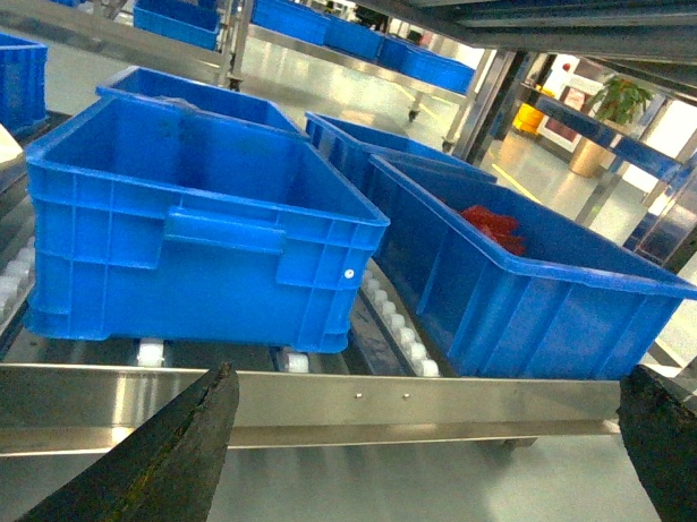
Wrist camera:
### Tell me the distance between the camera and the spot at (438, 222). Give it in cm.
63.2

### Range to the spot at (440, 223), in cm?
62.8

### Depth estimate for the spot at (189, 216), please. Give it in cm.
37.9

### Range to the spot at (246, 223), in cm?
39.8

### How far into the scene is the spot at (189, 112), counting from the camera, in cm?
77.5

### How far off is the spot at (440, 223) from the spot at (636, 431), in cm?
55.1

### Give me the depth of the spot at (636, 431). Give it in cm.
8.9

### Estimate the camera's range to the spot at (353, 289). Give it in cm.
50.0

